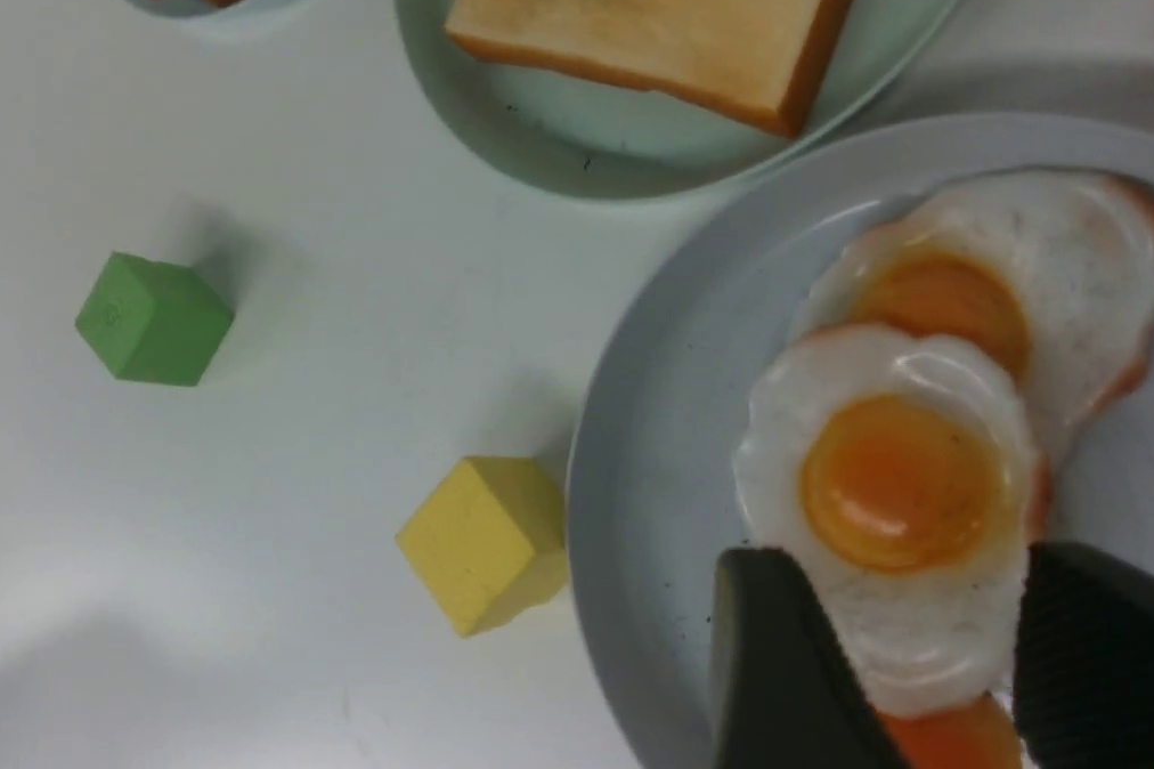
Query: How wide should I open the fingers to get around the green cube? Reply in plain English.
Result: I'd say 4.9 cm.
Query: Camera distance of the green cube? Reply in plain English.
Result: Somewhere near 36.4 cm.
